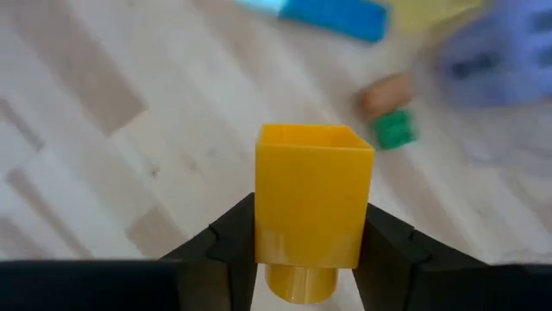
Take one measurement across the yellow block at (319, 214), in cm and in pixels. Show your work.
Physical span ≈ 3.1 cm
Endpoints: (255, 213), (365, 215)
Span in pixels = √((365 - 255)² + (215 - 213)²) = 110 px
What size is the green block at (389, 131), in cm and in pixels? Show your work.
Physical span ≈ 3.3 cm
Endpoints: (376, 137), (411, 123)
Span in pixels = √((411 - 376)² + (137 - 123)²) = 38 px
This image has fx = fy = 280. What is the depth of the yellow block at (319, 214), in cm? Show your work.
Depth = focal length × physical span / span in pixels = 280 × 3.1 / 110 = 7.9 cm
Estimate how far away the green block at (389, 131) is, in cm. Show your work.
Depth = focal length × physical span / span in pixels = 280 × 3.3 / 38 = 24.3 cm
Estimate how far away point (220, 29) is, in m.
0.26
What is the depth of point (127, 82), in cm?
24.8
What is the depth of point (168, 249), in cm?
25.7
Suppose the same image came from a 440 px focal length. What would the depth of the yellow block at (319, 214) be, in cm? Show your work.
Depth = focal length × physical span / span in pixels = 440 × 3.1 / 110 = 12.4 cm
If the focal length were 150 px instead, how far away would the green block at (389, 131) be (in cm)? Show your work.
Depth = focal length × physical span / span in pixels = 150 × 3.3 / 38 = 13.0 cm
